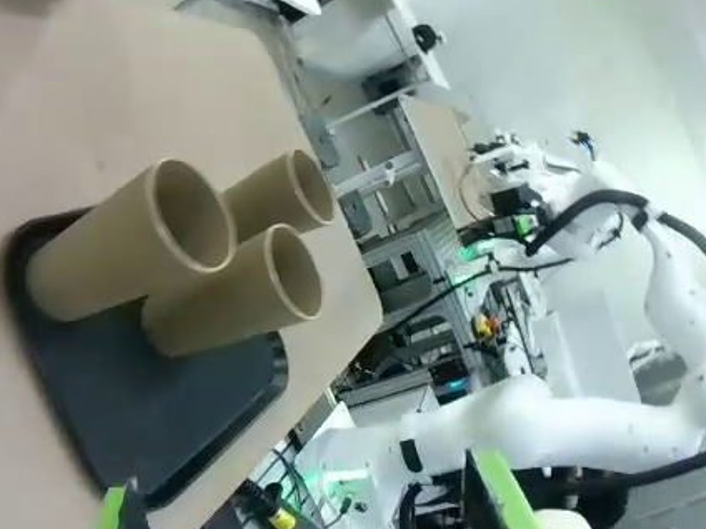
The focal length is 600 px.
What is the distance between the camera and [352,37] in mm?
3840

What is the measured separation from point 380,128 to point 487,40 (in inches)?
41.39

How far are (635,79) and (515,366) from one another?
2.872 metres

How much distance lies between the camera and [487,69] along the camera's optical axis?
429.7 cm

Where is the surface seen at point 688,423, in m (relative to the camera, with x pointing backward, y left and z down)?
(-0.753, -0.482, 0.228)

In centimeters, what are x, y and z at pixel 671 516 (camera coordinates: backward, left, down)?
(-309.5, -195.1, 153.2)

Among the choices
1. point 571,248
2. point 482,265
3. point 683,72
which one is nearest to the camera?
point 571,248

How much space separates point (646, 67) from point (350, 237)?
12.913ft

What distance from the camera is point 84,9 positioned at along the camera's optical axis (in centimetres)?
60.6

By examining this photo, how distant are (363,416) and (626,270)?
9.529 ft

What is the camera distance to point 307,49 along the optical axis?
396.0 centimetres

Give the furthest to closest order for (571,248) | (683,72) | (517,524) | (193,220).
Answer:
(683,72) > (571,248) > (193,220) > (517,524)

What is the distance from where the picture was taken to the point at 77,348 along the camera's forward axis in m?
0.452

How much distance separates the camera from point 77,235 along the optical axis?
1.306 feet

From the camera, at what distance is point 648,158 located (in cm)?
423.2

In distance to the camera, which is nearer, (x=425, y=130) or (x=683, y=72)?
(x=425, y=130)

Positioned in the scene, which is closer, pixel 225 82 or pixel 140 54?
pixel 140 54

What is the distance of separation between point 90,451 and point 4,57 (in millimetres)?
364

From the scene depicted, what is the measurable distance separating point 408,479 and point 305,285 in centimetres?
54.9

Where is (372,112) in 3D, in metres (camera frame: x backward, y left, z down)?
(-4.319, -0.146, -1.112)

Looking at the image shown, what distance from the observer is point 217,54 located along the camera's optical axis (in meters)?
0.869

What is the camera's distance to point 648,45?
3945 millimetres

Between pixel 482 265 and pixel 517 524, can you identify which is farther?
pixel 482 265
